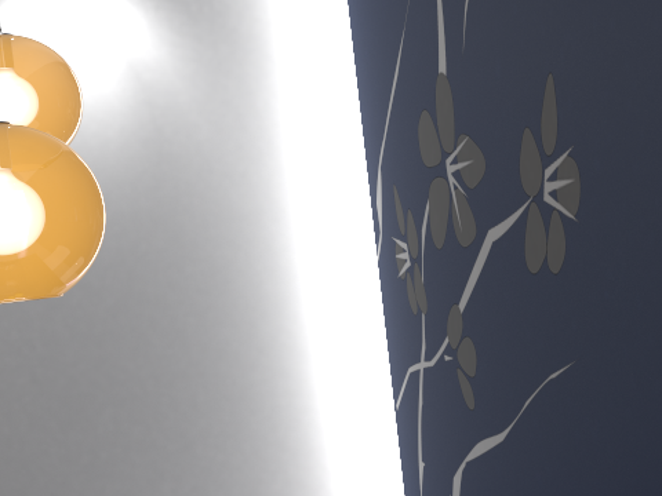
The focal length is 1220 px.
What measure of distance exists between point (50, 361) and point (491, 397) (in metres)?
2.42

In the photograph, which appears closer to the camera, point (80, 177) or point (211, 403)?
point (80, 177)

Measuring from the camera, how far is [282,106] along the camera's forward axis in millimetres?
6150

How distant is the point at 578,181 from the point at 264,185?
2.82 meters

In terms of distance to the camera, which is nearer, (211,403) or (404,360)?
(404,360)

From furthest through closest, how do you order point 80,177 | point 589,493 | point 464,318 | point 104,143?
point 104,143
point 464,318
point 589,493
point 80,177

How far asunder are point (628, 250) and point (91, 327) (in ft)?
11.0

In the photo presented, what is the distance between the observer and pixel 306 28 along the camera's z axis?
20.3 ft

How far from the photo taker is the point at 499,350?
14.1 ft

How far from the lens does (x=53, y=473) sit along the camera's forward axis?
19.2 ft

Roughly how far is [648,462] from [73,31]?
3801 millimetres

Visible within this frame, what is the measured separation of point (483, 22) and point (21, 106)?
6.09 ft

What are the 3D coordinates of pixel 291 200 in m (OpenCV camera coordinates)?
(-0.20, -0.24, 6.14)

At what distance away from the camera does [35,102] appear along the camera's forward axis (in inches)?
109

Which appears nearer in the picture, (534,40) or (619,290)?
(619,290)

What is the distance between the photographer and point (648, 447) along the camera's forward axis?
10.5 ft

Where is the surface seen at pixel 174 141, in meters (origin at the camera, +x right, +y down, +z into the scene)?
(-0.77, -0.53, 6.04)

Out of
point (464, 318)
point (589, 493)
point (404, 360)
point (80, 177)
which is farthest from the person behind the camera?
point (404, 360)

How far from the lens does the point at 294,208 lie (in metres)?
6.14

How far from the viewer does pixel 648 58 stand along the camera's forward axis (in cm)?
301

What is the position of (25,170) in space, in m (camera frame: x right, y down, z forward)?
(-0.50, -0.13, 1.97)

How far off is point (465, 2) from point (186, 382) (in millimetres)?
2568

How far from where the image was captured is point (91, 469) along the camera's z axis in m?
5.89
